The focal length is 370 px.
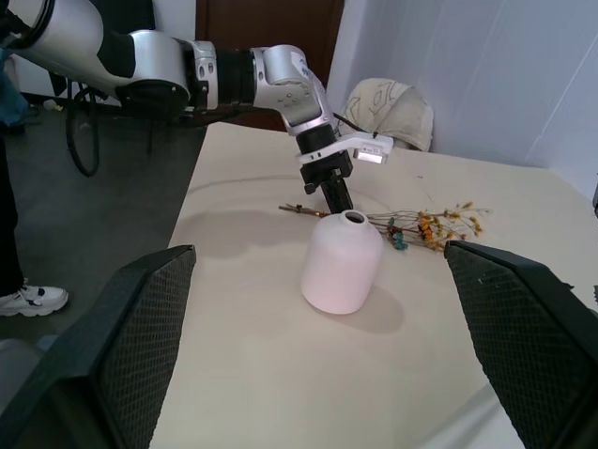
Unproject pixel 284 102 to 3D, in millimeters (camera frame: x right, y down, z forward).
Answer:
(-15, -133, 401)

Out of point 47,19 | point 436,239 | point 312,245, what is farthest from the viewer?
point 436,239

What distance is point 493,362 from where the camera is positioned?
82 millimetres

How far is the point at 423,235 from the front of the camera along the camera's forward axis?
502 millimetres

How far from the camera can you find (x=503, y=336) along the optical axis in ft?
0.256

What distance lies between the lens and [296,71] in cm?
38.0

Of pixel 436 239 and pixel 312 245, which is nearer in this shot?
pixel 312 245

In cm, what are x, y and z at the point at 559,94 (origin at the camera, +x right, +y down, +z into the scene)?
(59.1, -29.5, 83.2)

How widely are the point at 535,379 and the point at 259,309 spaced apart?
0.307 m

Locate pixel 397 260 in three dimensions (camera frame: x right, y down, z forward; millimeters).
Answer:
(122, 45, 459)

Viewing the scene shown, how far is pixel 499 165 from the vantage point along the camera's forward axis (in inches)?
32.16

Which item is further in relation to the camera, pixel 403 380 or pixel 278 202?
pixel 278 202

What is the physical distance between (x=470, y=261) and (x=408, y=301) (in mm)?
332

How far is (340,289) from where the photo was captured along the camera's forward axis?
0.348 meters

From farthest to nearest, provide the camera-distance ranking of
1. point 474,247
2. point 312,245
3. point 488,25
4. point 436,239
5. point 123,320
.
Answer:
point 488,25 > point 436,239 > point 312,245 > point 474,247 > point 123,320

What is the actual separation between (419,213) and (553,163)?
1.693 feet

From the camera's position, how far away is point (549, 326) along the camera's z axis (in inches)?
2.57

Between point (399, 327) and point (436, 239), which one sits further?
point (436, 239)

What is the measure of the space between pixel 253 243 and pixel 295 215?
8.8cm

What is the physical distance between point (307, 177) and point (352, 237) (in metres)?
0.155

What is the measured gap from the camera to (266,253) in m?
0.429

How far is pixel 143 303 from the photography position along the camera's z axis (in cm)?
7.0

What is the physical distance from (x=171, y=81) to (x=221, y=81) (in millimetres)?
52
